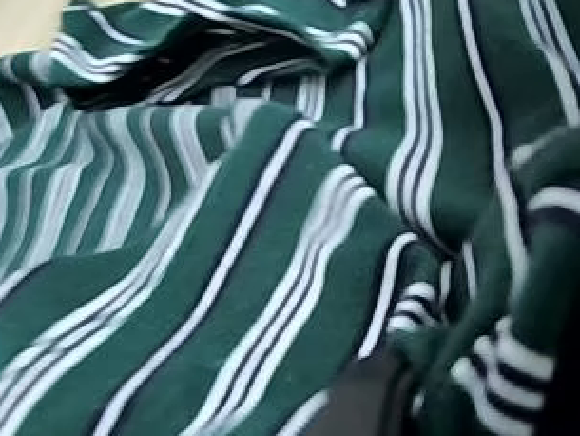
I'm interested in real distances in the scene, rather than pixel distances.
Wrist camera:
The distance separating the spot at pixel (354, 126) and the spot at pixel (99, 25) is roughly 149 millimeters.
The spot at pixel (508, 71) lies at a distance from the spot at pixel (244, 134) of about 76 millimeters.
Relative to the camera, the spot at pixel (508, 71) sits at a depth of 153 millimeters.
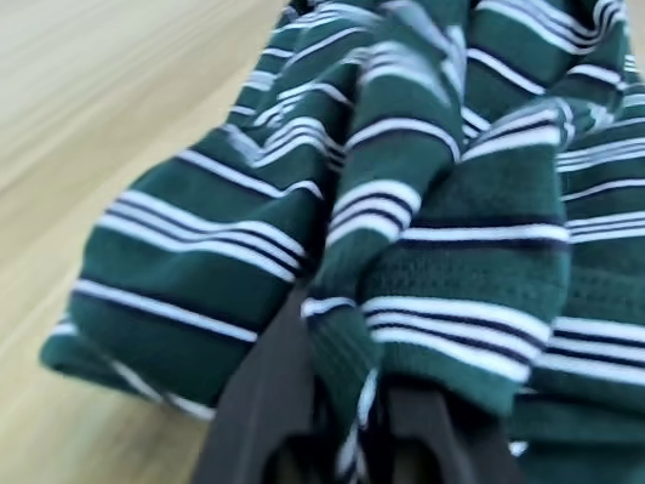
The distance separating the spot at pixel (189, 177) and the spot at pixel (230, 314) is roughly 46 millimeters.
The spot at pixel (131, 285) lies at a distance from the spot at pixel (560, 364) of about 102 millimeters.
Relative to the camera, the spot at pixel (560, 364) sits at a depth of 82 millimeters.
